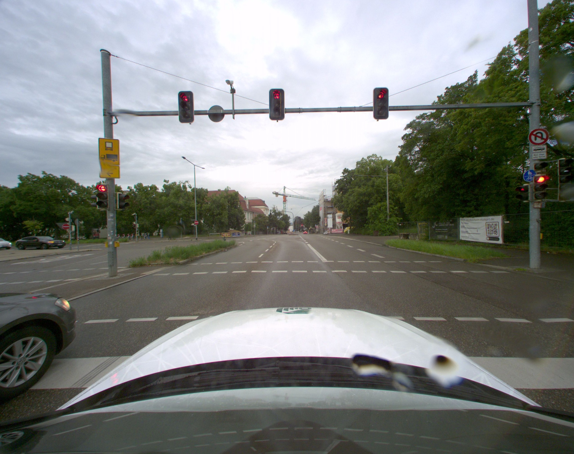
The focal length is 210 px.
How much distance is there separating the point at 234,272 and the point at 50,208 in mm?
60185

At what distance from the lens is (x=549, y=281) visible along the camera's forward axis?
5957 millimetres

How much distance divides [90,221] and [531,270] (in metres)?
62.0

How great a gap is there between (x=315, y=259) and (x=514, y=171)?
10.5 m

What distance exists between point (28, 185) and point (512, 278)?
65.5 m

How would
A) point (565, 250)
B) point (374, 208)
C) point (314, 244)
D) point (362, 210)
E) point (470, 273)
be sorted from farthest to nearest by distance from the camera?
point (362, 210)
point (374, 208)
point (314, 244)
point (565, 250)
point (470, 273)

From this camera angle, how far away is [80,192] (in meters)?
45.1

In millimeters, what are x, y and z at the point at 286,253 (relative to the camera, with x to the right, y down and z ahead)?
(-254, 1636, 12754)

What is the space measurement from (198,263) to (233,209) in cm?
5016

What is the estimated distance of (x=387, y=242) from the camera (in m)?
17.9

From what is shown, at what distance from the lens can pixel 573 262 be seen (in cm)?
793

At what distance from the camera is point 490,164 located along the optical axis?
553 inches

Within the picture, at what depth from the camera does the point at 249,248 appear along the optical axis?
674 inches

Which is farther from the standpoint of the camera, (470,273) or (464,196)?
(464,196)

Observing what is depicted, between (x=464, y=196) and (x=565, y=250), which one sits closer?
(x=565, y=250)

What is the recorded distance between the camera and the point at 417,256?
38.1ft

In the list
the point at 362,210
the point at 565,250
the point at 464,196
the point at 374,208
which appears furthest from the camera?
the point at 362,210

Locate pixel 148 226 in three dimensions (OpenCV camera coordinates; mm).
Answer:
(-32009, 75, 48268)

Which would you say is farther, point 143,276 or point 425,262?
point 425,262

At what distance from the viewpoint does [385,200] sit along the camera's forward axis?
3643 centimetres

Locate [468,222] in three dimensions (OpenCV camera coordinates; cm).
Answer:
(1317, -25, 1589)

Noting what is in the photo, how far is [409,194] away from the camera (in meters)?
19.9

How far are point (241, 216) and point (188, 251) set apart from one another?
5025cm
